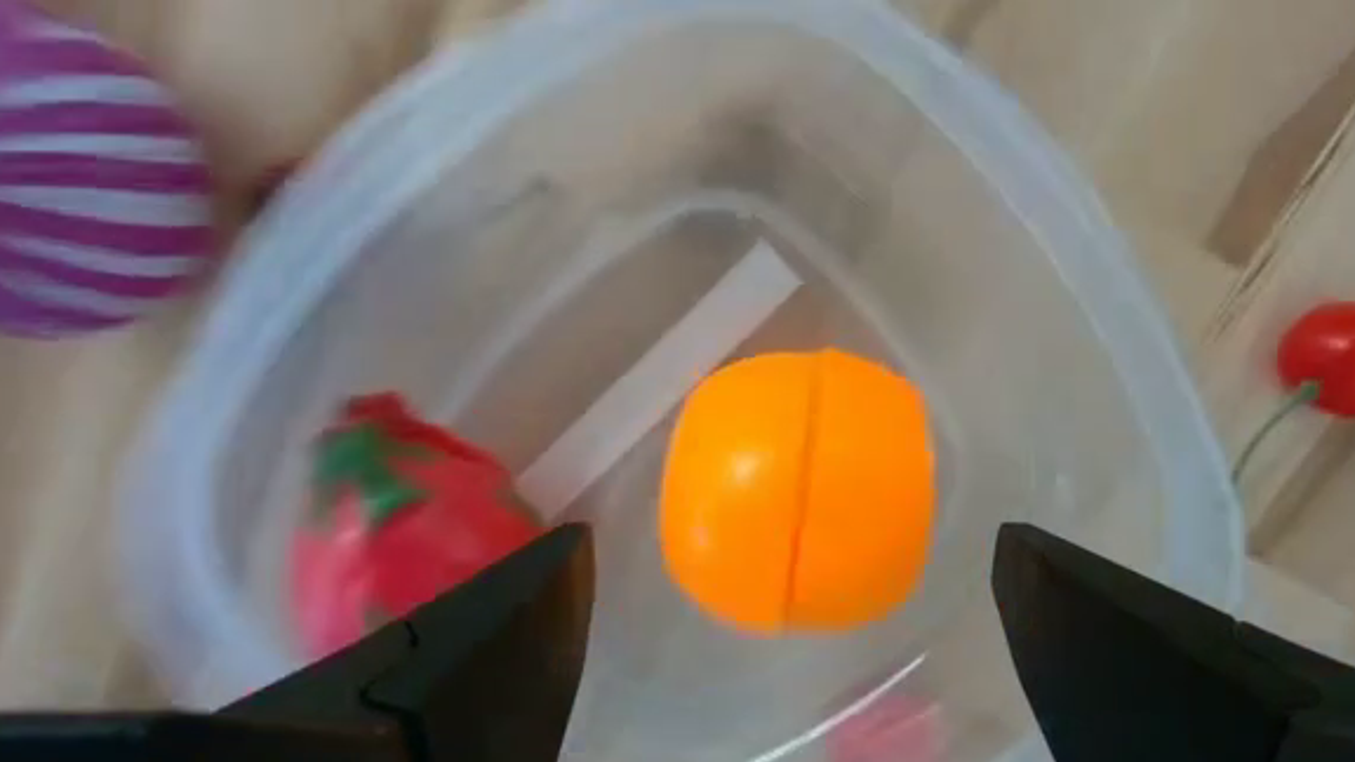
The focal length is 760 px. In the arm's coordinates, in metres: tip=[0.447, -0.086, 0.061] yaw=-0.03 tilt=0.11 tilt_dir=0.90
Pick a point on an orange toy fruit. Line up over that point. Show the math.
Orange toy fruit: pixel (796, 516)
Going straight down, the gripper lands at: (804, 538)
Gap right in the image ~ -0.002 m
Gap up in the image ~ 0.004 m
Image right, in the arm's axes = (cos(yaw), sin(yaw)) = (cos(-0.03), sin(-0.03)) = (1.000, -0.030)
Image up, in the arm's axes = (-sin(yaw), cos(yaw)) = (0.030, 1.000)
Move = gap right * image right + gap up * image up = -0.002 * (1.000, -0.030) + 0.004 * (0.030, 1.000) = (-0.002, 0.004) m
New position = tip + move = (0.447, -0.086) + (-0.002, 0.004) = (0.445, -0.082) m
Length of the move = sqrt((-0.002)**2 + 0.004**2) = 0.004 m
Lined up before the move (within 0.02 m)? 0.004 < 0.02, so yes
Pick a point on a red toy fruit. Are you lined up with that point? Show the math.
Red toy fruit: pixel (419, 518)
Going straight down, the gripper lands at: (804, 538)
Gap right in the image ~ -0.063 m
Gap up in the image ~ 0.000 m
Image right, in the arm's axes = (cos(yaw), sin(yaw)) = (cos(-0.03), sin(-0.03)) = (1.000, -0.030)
Image up, in the arm's axes = (-sin(yaw), cos(yaw)) = (0.030, 1.000)
Move = gap right * image right + gap up * image up = -0.063 * (1.000, -0.030) + 0.000 * (0.030, 1.000) = (-0.063, 0.002) m
New position = tip + move = (0.447, -0.086) + (-0.063, 0.002) = (0.384, -0.084) m
Length of the move = sqrt((-0.063)**2 + 0.002**2) = 0.063 m
Lined up (within 0.02 m)? 0.063 >= 0.02, so no
